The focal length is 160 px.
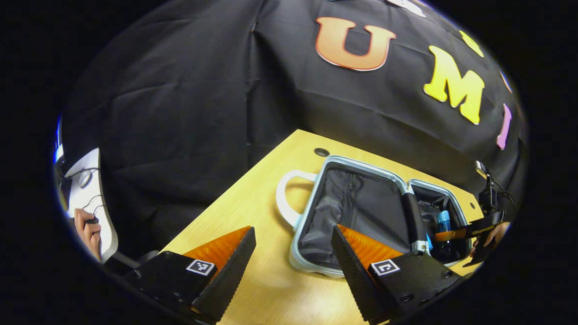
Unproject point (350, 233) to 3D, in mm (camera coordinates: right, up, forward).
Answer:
(53, -70, 118)

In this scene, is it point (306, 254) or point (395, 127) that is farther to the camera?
point (395, 127)

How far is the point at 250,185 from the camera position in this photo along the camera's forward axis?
12.33 inches

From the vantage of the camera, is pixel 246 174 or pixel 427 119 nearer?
pixel 246 174

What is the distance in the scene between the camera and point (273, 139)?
27.73 inches

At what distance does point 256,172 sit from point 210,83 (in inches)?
17.04

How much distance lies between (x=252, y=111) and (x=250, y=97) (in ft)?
0.238

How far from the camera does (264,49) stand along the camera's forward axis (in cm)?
47.2

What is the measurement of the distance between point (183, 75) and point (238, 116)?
12.35 inches

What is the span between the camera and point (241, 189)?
0.979ft

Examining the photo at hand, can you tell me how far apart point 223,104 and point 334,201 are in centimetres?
55.3

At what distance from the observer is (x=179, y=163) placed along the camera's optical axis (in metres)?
0.545

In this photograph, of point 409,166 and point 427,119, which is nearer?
point 427,119

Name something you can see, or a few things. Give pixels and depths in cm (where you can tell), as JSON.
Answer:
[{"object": "suitcase", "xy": [358, 208], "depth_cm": 25.6}, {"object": "bottle", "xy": [444, 222]}, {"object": "table", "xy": [259, 190], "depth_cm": 30.4}]

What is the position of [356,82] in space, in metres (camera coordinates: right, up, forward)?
(0.241, 0.333, 0.473)

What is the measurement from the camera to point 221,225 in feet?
0.700

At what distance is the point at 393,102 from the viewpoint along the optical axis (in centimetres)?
45.3

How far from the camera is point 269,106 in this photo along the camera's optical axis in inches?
24.91
